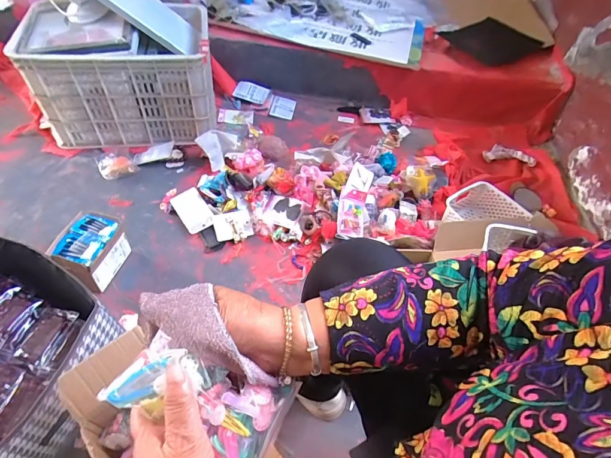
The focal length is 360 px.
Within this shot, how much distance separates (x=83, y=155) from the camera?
1.16m

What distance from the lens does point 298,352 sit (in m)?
0.31

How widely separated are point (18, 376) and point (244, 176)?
699mm

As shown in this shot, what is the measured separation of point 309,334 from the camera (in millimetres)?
309

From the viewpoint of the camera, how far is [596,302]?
22.7cm

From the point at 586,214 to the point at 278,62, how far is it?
3.993 feet

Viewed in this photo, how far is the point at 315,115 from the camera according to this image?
1.50 m

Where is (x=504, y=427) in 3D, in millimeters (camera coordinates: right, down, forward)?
(122, 122, 221)

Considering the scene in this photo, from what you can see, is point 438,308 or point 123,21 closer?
point 438,308

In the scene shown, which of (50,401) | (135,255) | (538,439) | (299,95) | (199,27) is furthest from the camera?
(299,95)

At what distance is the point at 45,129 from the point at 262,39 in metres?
0.83

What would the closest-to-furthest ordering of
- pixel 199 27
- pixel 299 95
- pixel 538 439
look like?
pixel 538 439 < pixel 199 27 < pixel 299 95

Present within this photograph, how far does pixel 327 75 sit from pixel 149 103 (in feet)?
2.27

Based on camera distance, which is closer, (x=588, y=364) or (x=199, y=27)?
(x=588, y=364)

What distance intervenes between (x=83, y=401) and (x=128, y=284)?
393 mm

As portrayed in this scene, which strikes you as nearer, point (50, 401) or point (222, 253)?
point (50, 401)

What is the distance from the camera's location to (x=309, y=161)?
112.5 cm

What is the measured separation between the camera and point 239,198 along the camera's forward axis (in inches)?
42.31

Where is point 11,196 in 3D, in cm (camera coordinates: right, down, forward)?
(-86.1, -9.4, 105.7)

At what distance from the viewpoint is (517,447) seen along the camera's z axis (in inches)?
8.08

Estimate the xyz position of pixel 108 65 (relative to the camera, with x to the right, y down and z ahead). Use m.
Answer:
(-0.547, -0.456, 1.003)

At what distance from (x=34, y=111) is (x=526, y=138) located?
6.025ft

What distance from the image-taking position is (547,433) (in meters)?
0.20
